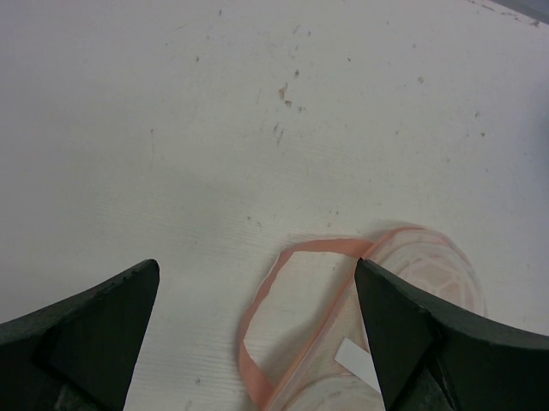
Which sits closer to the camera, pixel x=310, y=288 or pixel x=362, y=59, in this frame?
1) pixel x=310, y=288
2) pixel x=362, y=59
1
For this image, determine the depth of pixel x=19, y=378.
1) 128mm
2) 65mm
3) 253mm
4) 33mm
2
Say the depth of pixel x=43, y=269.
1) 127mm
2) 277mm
2
